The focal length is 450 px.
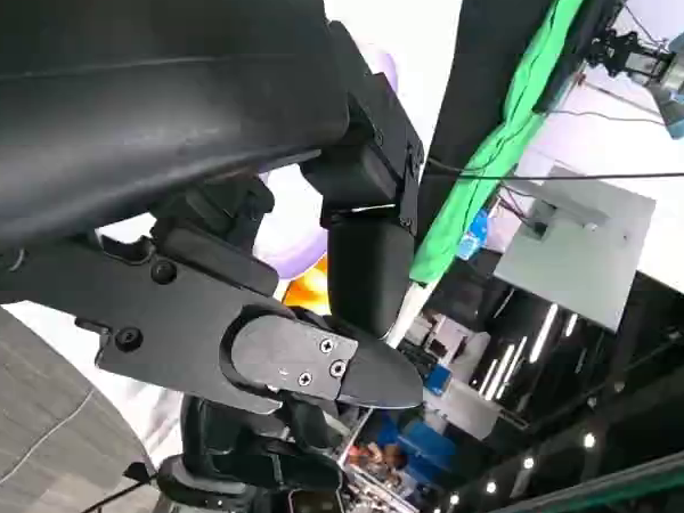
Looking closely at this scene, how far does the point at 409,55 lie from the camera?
452 mm

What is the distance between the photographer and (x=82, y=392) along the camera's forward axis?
1.369m

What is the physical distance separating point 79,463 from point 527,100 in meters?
1.733

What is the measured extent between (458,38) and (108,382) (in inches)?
22.06

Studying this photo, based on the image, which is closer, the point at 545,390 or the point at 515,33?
the point at 515,33

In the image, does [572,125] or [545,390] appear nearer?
[572,125]

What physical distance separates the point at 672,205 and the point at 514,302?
739 mm

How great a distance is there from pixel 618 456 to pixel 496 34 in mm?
4171

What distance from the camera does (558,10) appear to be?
1.755 ft

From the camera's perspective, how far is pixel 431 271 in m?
0.927

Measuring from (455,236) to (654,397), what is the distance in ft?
10.711

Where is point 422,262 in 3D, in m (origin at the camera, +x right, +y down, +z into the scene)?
(0.162, 0.013, 0.903)

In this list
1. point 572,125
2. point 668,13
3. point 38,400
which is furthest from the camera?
point 572,125

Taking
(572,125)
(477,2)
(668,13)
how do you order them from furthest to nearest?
(572,125), (668,13), (477,2)

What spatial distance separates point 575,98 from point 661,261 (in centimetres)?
80.8

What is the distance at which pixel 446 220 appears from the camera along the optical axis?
838 mm

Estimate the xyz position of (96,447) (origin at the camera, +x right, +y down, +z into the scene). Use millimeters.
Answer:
(-856, 669, 1576)

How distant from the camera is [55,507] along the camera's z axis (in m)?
1.538

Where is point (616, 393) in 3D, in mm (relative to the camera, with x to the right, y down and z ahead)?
(2441, 1230, 3891)

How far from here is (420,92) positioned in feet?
1.774

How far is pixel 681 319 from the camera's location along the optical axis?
3541 millimetres

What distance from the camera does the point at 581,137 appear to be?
1.847 metres

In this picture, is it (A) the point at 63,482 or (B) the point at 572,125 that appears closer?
(A) the point at 63,482
